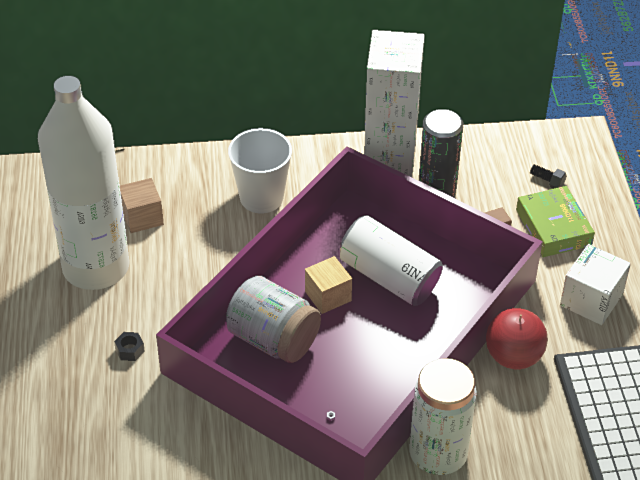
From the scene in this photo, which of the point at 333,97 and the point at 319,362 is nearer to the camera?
the point at 319,362

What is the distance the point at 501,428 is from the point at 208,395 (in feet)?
1.155

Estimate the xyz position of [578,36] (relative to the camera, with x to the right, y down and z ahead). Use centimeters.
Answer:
(65.2, -51.3, 368.6)

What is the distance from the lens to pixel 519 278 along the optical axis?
182.8 cm

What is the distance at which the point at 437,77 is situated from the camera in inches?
95.58

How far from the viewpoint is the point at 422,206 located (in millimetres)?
1931

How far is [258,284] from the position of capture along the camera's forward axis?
5.848 feet

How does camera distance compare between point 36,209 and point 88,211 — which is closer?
point 88,211

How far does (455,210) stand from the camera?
74.61 inches

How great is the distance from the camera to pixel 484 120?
2.511 meters

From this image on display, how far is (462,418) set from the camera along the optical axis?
5.296 ft

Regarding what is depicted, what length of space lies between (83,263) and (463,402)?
54.0cm

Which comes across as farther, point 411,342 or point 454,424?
point 411,342

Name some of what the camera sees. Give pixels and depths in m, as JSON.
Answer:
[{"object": "cup", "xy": [260, 158], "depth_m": 1.987}, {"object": "jar", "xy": [273, 319], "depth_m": 1.752}]

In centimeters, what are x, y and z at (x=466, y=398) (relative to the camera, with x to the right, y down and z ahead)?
(16.0, 17.3, 159.6)

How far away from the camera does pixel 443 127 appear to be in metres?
1.898

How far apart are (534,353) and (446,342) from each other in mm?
120

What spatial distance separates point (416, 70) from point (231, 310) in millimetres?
389
